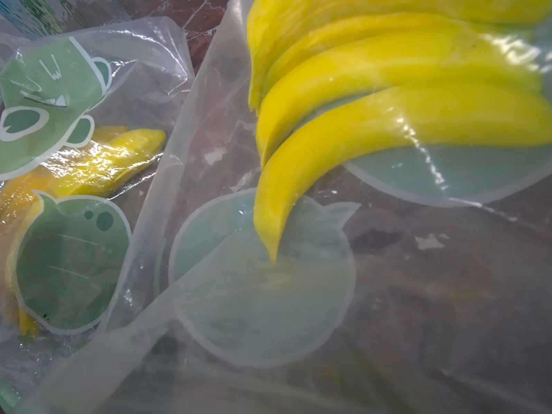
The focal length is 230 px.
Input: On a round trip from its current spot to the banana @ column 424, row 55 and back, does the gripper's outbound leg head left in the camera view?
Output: No
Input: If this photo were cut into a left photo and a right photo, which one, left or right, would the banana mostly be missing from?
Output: Left
